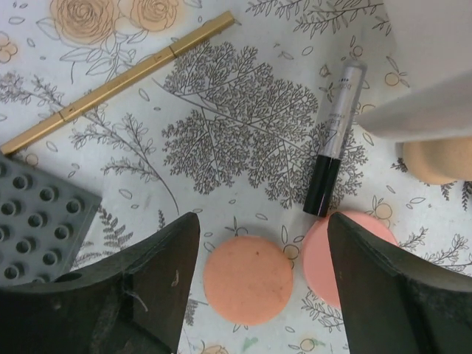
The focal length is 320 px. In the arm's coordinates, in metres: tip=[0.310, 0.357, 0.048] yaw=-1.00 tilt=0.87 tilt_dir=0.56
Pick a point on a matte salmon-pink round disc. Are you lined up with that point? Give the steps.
Matte salmon-pink round disc: pixel (247, 272)
Spot straight below the gripper: (263, 211)
Error right in the image ~ -0.010 m
Error up in the image ~ -0.035 m
Image right, in the arm's axes = (cos(yaw), sin(yaw)) = (cos(-1.00), sin(-1.00)) = (0.540, -0.841)
Image up, in the arm's axes = (-sin(yaw), cos(yaw)) = (0.841, 0.540)
Move = error right * image right + error up * image up = -0.010 * (0.540, -0.841) + (-0.035) * (0.841, 0.540) = (-0.035, -0.010) m
New position = tip + move = (0.310, 0.357) + (-0.035, -0.010) = (0.275, 0.347) m
Length of the move = sqrt((-0.035)**2 + (-0.010)**2) = 0.036 m
Lined up (within 0.02 m)? 0.036 >= 0.02, so no
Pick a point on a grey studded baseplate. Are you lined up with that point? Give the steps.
Grey studded baseplate: pixel (21, 214)
Spot straight below the gripper: (263, 211)
Error right in the image ~ -0.137 m
Error up in the image ~ -0.001 m
Image right, in the arm's axes = (cos(yaw), sin(yaw)) = (cos(-1.00), sin(-1.00)) = (0.540, -0.841)
Image up, in the arm's axes = (-sin(yaw), cos(yaw)) = (0.841, 0.540)
Move = error right * image right + error up * image up = -0.137 * (0.540, -0.841) + (-0.001) * (0.841, 0.540) = (-0.075, 0.115) m
New position = tip + move = (0.310, 0.357) + (-0.075, 0.115) = (0.235, 0.472) m
Length of the move = sqrt((-0.075)**2 + 0.115**2) = 0.137 m
Lined up (within 0.02 m)? 0.137 >= 0.02, so no
